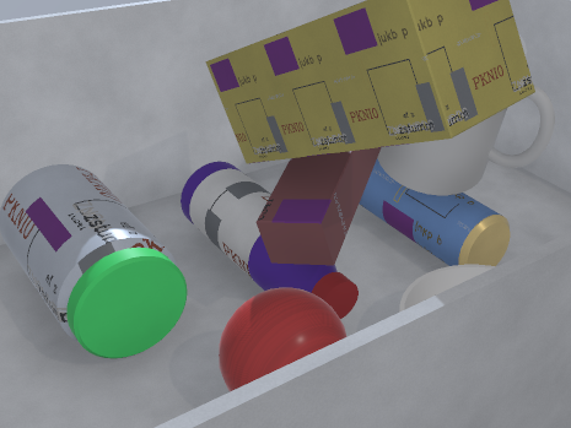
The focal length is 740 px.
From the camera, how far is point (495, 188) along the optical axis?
2.204 feet

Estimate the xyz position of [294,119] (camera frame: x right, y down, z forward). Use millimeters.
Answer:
(5, -54, 427)

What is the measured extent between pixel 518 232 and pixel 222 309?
0.258 m

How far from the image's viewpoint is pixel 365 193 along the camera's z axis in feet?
1.985

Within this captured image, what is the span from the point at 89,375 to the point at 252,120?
0.186m

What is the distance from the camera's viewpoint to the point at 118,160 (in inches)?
24.23

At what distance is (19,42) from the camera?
0.533m

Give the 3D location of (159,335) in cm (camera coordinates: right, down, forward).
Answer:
(-7.9, 7.7, 48.0)

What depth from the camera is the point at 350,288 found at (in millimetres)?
483

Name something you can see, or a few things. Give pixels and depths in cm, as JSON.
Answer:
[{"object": "can", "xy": [438, 221], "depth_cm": 54.3}, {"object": "box", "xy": [380, 70], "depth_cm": 35.1}, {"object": "jar", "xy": [92, 261], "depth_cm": 44.8}, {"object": "bottle", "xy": [237, 234], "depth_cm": 52.7}]

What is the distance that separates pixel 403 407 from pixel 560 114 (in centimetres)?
46.0

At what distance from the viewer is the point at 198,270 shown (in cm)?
56.2

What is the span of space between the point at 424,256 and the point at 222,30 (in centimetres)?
24.6

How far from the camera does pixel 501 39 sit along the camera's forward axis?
0.350 meters

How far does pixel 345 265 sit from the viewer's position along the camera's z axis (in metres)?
0.567
